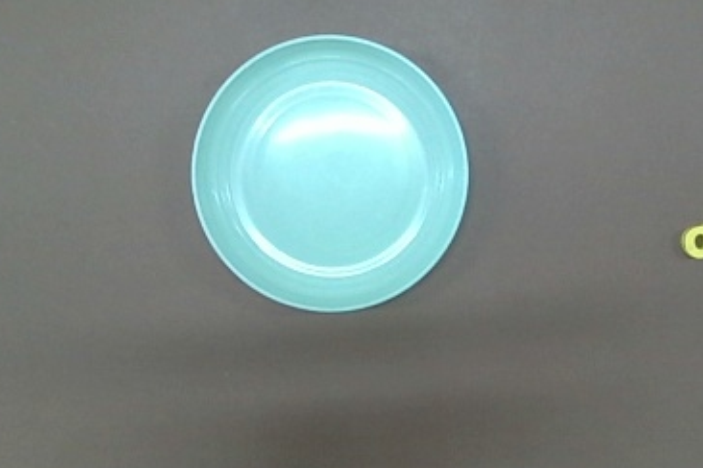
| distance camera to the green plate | 55.0cm |
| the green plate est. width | 19.7cm |
